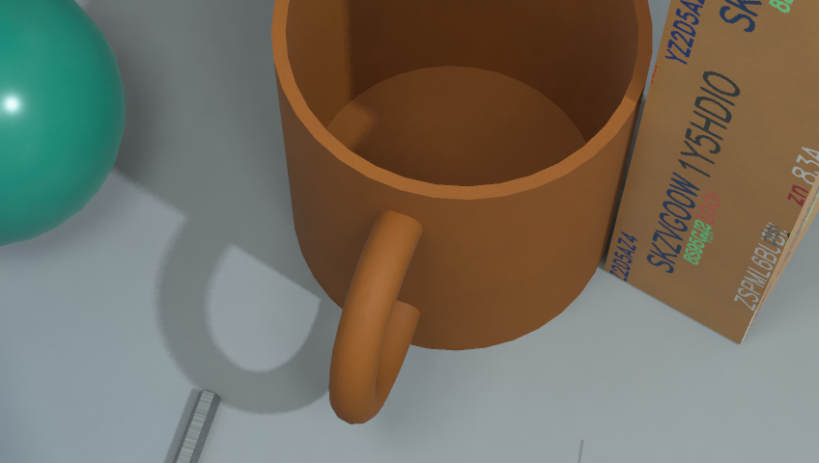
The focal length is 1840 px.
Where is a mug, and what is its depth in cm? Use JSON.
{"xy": [458, 129], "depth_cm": 46.9}
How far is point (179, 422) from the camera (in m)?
0.44
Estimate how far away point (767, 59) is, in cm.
34.1
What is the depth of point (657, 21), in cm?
48.8
